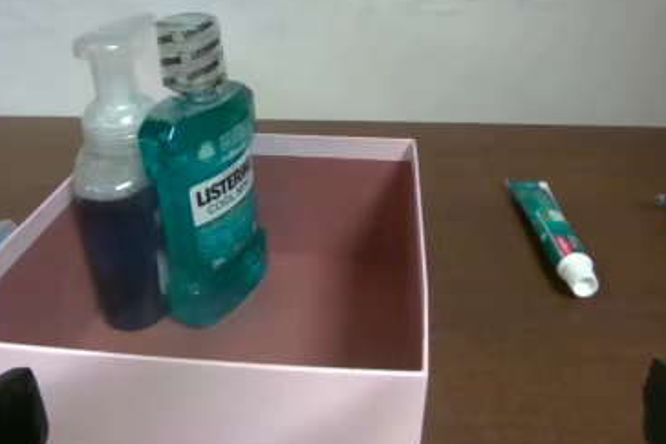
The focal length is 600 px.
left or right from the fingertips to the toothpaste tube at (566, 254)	right
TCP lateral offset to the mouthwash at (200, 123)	left by 7cm
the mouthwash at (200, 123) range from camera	30cm
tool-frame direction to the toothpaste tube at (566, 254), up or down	down
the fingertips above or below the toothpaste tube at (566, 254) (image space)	below
